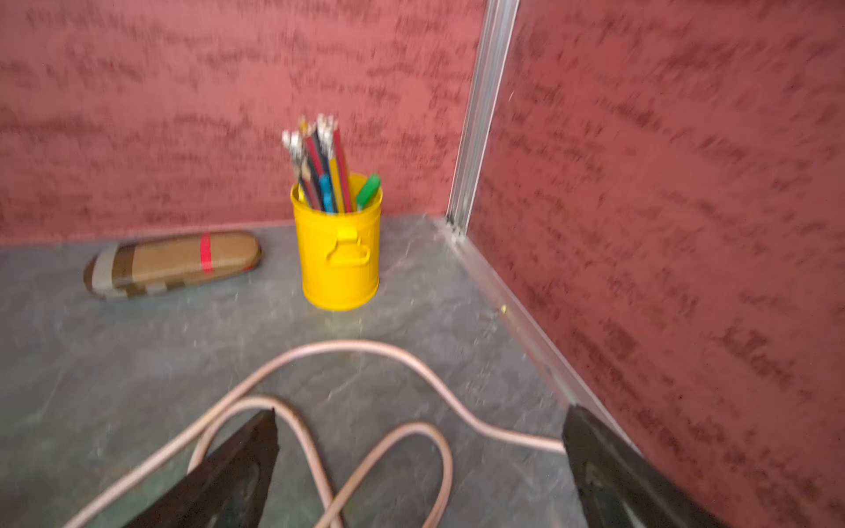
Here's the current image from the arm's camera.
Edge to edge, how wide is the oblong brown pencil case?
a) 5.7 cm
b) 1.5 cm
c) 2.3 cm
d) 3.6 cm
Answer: a)
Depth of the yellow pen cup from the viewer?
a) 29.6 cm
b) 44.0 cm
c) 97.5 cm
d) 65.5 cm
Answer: a)
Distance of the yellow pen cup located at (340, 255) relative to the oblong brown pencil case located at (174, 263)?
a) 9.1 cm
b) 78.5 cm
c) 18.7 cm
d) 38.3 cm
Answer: c)
